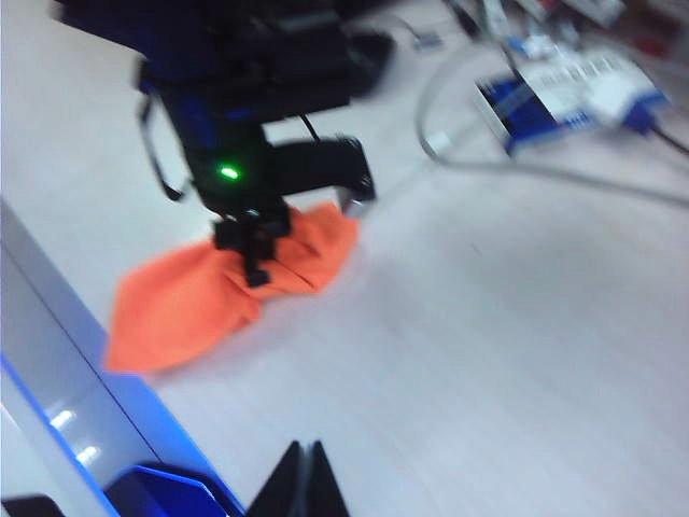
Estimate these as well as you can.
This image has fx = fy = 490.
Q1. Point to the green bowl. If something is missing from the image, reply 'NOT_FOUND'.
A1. NOT_FOUND

